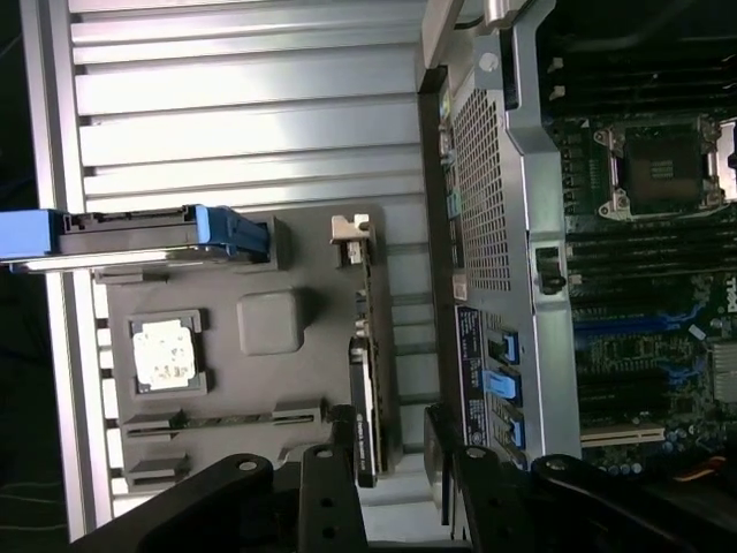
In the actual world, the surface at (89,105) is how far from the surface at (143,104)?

about 1.7 in

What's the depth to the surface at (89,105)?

about 13.9 in

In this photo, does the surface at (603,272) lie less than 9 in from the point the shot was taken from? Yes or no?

no

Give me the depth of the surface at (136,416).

about 13.4 in

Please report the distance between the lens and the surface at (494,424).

about 13.1 in

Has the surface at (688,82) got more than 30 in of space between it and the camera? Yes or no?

no

